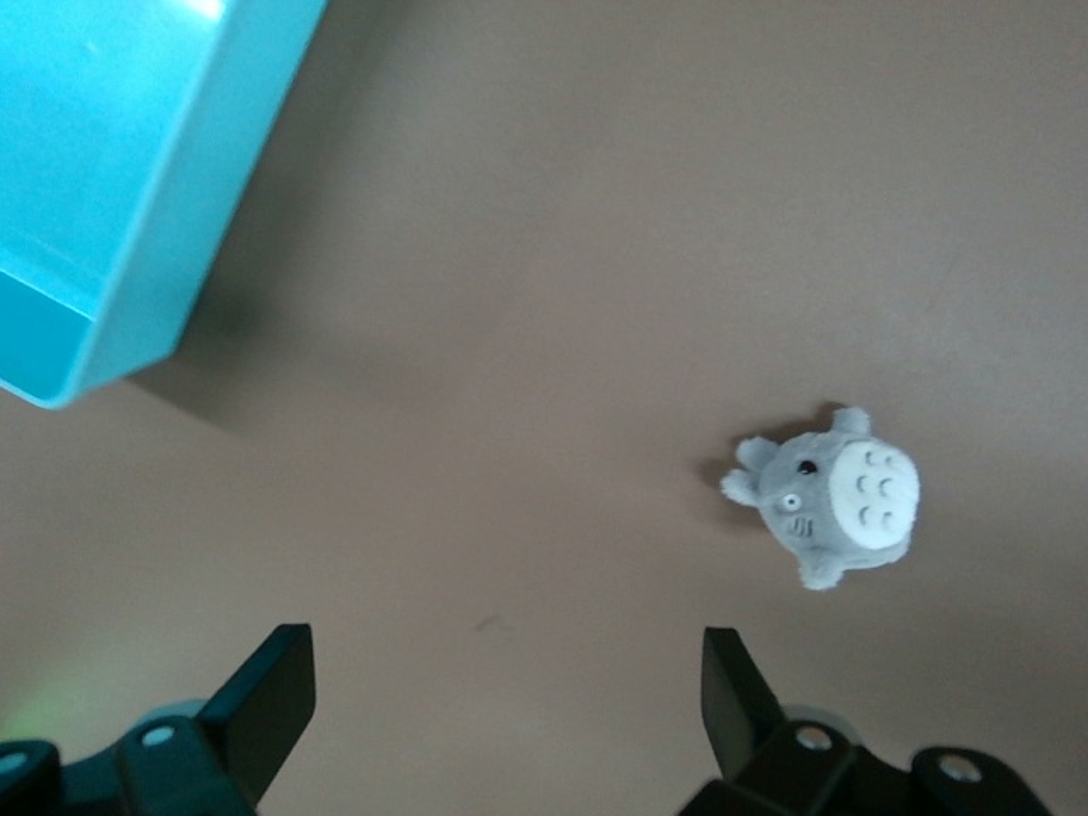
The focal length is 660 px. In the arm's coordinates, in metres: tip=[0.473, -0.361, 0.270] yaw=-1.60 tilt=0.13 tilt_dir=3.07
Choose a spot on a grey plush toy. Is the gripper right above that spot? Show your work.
Grey plush toy: at (837, 493)
Spot straight below the gripper: (536, 418)
Gap right in the picture ≈ 0.172 m
Gap up in the picture ≈ -0.030 m
Picture right, in the arm's axes = (cos(yaw), sin(yaw)) = (cos(-1.60), sin(-1.60)) = (-0.029, -1.000)
Picture up, in the arm's axes = (-sin(yaw), cos(yaw)) = (1.000, -0.029)
Move = gap right × picture right + gap up × picture up = 0.172 × (-0.029, -1.000) + (-0.030) × (1.000, -0.029) = (-0.035, -0.171) m
Goal = tip + move = (0.473, -0.361) + (-0.035, -0.171) = (0.438, -0.532) m
Distance to move = √((-0.035)² + (-0.171)²) = 0.175 m
Lined up (within 0.02 m)? 0.175 ≥ 0.02, so no
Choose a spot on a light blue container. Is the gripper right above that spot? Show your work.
Light blue container: at (141, 102)
Spot straight below the gripper: (536, 418)
Gap right in the picture ≈ -0.232 m
Gap up in the picture ≈ 0.198 m
Picture right, in the arm's axes = (cos(yaw), sin(yaw)) = (cos(-1.60), sin(-1.60)) = (-0.029, -1.000)
Picture up, in the arm's axes = (-sin(yaw), cos(yaw)) = (1.000, -0.029)
Move = gap right × picture right + gap up × picture up = -0.232 × (-0.029, -1.000) + 0.198 × (1.000, -0.029) = (0.205, 0.226) m
Goal = tip + move = (0.473, -0.361) + (0.205, 0.226) = (0.678, -0.135) m
Distance to move = √(0.205² + 0.226²) = 0.305 m
Lined up (within 0.02 m)? 0.305 ≥ 0.02, so no
